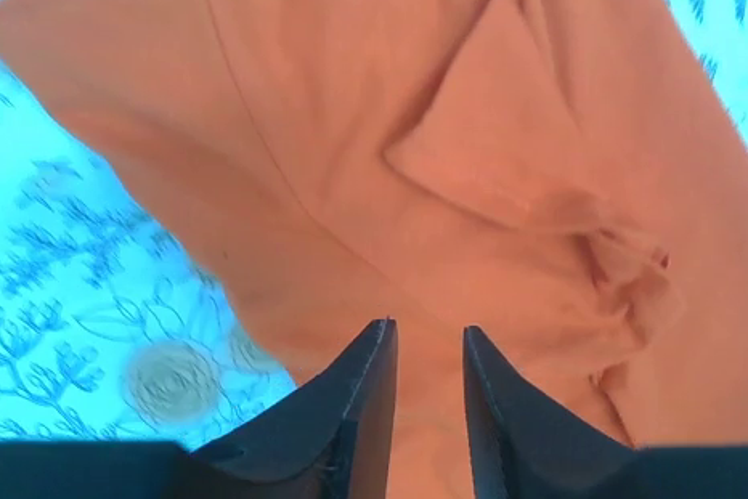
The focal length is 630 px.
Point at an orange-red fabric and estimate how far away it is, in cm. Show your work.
Location: (413, 95)
Edge pixels: (239, 313), (700, 68)
Span in pixels = sqrt((700 - 239)^2 + (313 - 68)^2) = 522 px
True span ≈ 21.2 cm
Depth = focal length * true span / span in pixels = 630 * 21.2 / 522 = 25.6 cm
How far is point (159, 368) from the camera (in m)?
0.252
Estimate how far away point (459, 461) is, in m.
0.273
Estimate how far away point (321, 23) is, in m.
0.235
